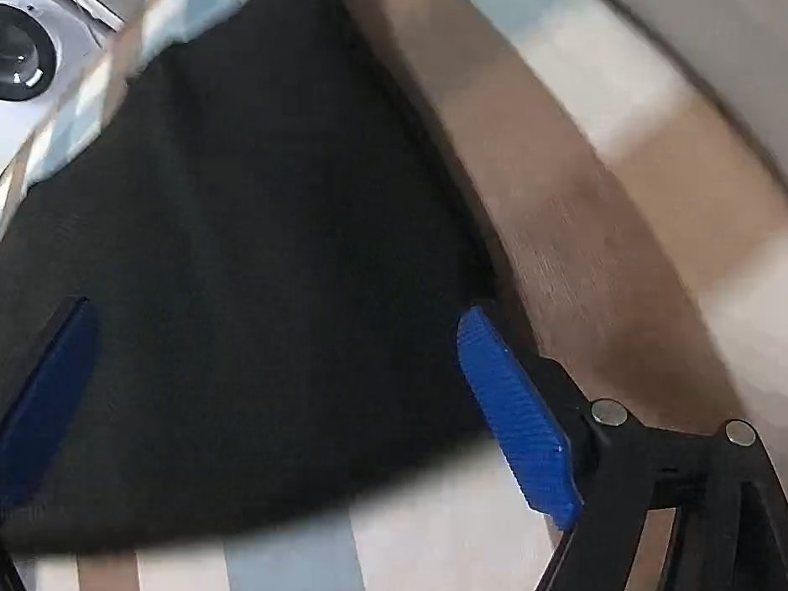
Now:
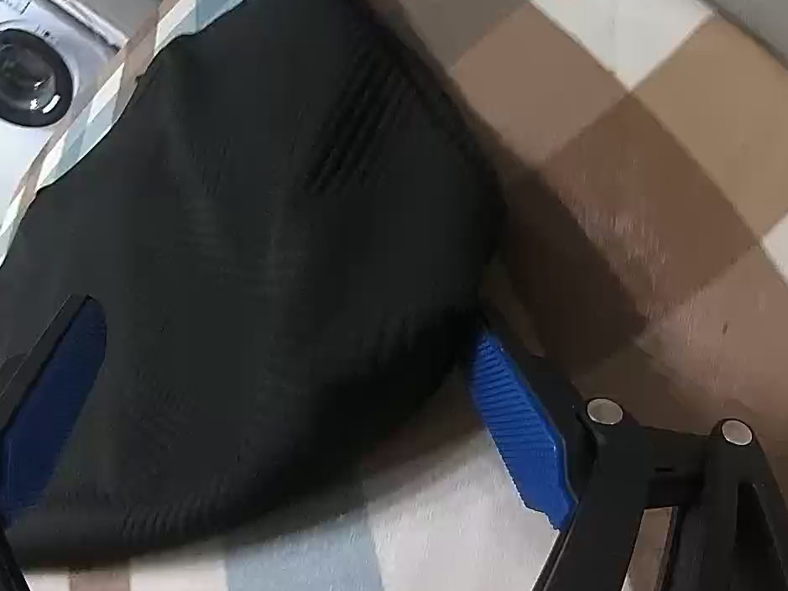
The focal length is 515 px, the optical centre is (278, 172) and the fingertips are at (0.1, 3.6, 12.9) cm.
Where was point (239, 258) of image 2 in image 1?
[232, 268]
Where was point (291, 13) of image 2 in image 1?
[281, 30]
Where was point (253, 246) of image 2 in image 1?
[245, 258]
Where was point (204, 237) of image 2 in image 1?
[191, 242]
